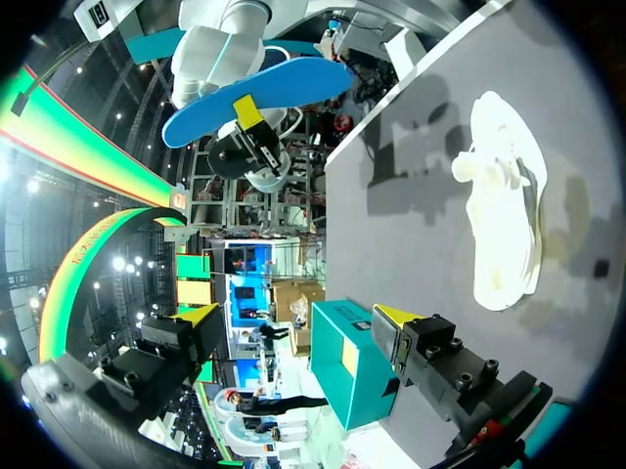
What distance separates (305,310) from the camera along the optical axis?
2858mm

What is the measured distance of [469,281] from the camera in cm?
26.3

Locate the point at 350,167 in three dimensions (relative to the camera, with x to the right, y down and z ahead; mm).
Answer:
(174, -248, 749)

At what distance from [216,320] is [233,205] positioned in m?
2.30

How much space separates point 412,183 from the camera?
423 mm

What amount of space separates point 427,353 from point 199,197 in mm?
2423

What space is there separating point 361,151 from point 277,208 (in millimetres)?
1801

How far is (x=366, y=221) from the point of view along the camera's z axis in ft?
2.10

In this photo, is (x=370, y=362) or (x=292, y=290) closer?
(x=370, y=362)

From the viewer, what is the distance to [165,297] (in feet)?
18.33

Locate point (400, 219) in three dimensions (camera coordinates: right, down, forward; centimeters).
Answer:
(23.5, -3.3, 47.0)

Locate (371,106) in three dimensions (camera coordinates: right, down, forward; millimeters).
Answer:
(681, -1292, 1765)

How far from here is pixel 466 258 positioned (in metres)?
0.28

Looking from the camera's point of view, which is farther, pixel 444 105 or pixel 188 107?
pixel 444 105

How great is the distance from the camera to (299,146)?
2.56 m

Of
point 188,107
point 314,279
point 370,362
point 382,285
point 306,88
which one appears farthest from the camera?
point 314,279

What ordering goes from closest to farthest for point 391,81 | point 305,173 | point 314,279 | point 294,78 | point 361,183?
point 294,78 → point 361,183 → point 391,81 → point 305,173 → point 314,279

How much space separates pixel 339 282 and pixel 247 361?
686.0 cm

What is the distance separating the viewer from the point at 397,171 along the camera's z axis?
0.48 meters

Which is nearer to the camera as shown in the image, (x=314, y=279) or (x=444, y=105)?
(x=444, y=105)

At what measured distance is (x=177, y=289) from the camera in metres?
6.02

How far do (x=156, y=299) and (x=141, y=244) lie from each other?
6.163 feet

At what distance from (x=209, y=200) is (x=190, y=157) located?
203.44 inches
